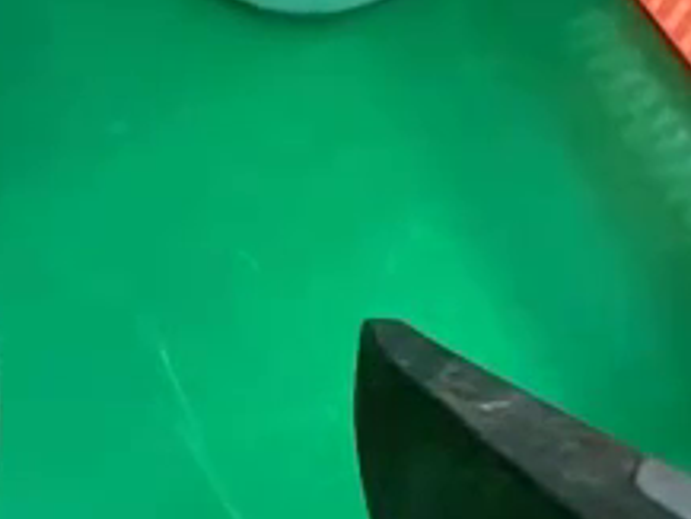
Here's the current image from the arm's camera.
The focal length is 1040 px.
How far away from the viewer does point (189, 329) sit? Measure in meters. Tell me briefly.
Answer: The estimated depth of point (189, 329) from the camera is 0.256 meters.
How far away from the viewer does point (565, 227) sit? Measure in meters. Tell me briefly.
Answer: The estimated depth of point (565, 227) from the camera is 0.286 meters.
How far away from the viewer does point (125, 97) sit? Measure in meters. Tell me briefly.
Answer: The estimated depth of point (125, 97) from the camera is 0.275 meters.
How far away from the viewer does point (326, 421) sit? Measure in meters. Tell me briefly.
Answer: The estimated depth of point (326, 421) from the camera is 0.255 meters.
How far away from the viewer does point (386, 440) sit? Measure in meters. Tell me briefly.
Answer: The estimated depth of point (386, 440) from the camera is 0.102 meters.
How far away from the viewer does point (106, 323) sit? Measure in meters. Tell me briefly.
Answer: The estimated depth of point (106, 323) from the camera is 0.252 meters.
